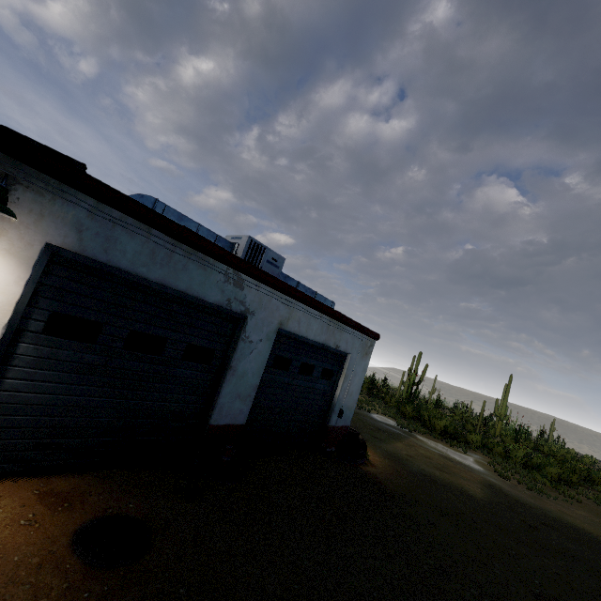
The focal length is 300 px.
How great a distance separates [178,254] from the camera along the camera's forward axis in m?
5.23

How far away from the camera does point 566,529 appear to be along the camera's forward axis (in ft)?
38.1

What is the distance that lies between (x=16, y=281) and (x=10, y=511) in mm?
2823

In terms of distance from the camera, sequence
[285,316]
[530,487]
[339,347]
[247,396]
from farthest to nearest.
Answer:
[530,487]
[339,347]
[285,316]
[247,396]

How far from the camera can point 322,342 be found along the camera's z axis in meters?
8.70

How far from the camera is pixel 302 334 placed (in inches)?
315

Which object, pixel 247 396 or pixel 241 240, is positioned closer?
pixel 247 396

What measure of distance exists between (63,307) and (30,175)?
176 cm

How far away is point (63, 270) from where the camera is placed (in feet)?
14.0

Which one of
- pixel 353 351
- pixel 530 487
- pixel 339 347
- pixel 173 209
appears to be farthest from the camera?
pixel 530 487

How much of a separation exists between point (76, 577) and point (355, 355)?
824 cm

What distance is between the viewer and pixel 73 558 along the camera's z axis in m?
3.37

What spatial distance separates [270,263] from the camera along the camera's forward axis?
8031mm

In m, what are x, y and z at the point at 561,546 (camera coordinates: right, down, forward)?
(8.18, 7.71, 9.44)

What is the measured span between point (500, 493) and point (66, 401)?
16792 millimetres

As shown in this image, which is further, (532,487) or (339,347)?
(532,487)

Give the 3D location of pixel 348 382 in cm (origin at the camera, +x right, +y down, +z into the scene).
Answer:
(163, 277, 1012)

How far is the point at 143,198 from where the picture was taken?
582 cm

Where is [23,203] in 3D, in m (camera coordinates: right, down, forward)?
(-3.44, -1.21, 3.74)

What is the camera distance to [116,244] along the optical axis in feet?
14.9

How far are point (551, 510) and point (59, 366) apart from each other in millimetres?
19743

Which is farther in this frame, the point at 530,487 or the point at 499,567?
the point at 530,487

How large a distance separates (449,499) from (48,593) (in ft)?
35.7
